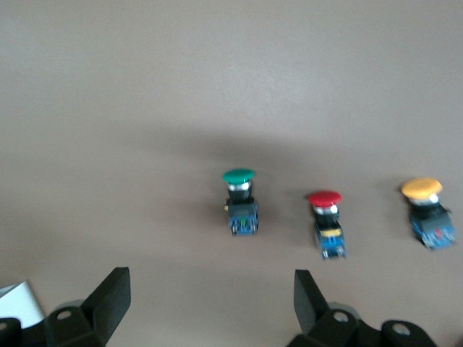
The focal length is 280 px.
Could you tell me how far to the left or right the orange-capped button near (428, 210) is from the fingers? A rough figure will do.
Right by 24 cm
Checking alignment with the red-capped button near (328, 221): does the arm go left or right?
Right
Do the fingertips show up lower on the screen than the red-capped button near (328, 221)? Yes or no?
Yes
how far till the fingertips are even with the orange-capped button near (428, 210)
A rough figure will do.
16 cm
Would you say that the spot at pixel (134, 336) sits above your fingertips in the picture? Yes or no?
No
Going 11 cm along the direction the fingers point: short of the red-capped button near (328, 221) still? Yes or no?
Yes
